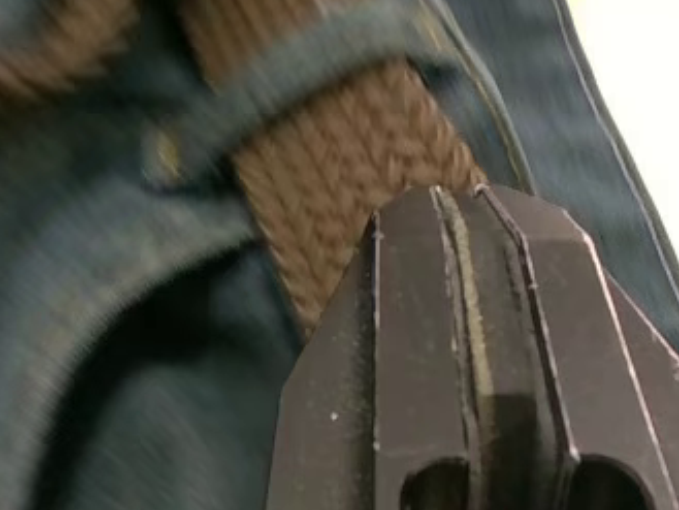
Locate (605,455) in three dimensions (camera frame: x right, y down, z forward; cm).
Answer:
(1.9, 1.4, 5.6)

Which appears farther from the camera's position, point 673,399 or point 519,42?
point 519,42

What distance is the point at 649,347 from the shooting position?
0.209ft

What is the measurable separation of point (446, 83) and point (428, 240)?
51mm

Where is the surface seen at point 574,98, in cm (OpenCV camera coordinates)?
(4.9, -3.3, 16.5)

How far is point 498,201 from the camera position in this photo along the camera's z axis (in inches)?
3.19

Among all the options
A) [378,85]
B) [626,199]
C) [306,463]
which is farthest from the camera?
[626,199]

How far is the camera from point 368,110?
0.107 meters

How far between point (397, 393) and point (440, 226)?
0.020 m

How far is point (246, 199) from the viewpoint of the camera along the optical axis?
0.125m

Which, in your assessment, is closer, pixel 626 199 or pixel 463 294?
pixel 463 294

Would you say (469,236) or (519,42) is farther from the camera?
(519,42)

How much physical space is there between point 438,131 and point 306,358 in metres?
0.048

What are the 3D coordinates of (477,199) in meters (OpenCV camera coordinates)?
(0.014, -0.006, 0.082)

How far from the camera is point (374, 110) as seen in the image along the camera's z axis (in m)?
0.107

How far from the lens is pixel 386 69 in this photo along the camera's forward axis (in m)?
0.109

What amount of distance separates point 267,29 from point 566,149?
70 millimetres

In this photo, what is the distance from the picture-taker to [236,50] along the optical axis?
12.0cm

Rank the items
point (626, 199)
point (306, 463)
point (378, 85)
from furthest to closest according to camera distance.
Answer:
point (626, 199), point (378, 85), point (306, 463)

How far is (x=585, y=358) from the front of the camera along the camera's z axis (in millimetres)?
62

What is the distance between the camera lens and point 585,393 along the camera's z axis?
0.060 metres

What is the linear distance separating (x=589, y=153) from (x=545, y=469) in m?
0.111
